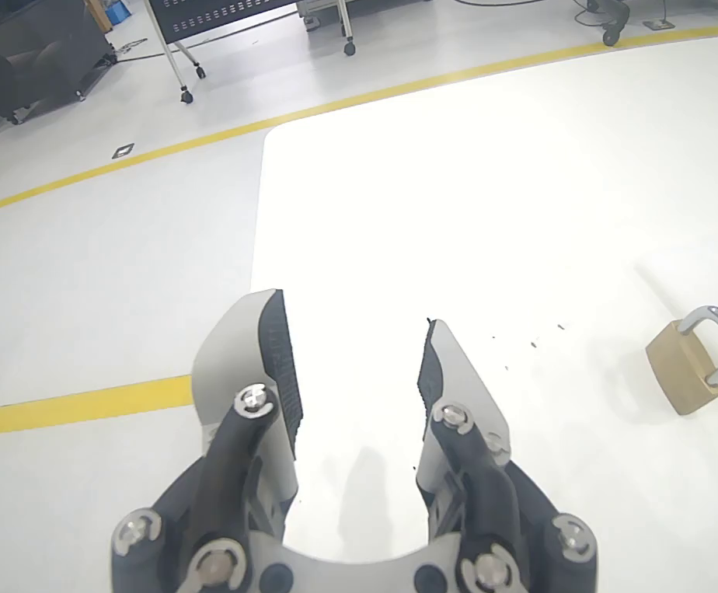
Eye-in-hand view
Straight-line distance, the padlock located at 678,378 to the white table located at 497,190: 20.4 cm.
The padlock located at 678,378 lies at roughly 19.5 cm from the camera.
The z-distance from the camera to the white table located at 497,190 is 33.6 cm.
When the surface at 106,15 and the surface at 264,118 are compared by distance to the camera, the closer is the surface at 264,118.
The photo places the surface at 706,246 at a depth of 26.1 cm.
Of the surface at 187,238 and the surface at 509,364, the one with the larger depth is the surface at 187,238.
